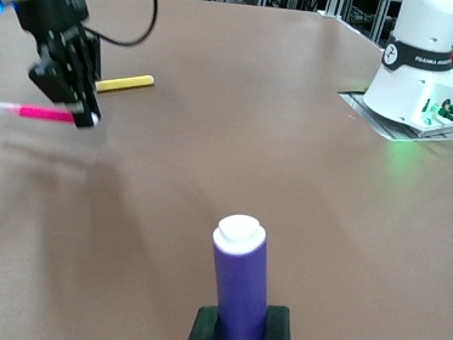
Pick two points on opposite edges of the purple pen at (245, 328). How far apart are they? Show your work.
Actual size ~ 1.3 cm
Edge pixels: (222, 329), (263, 328)
Apparent size = sqrt((263 - 222)**2 + (329 - 328)**2) = 41 px
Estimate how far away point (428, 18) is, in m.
0.78
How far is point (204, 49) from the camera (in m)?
1.08
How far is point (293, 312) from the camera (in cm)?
47.2
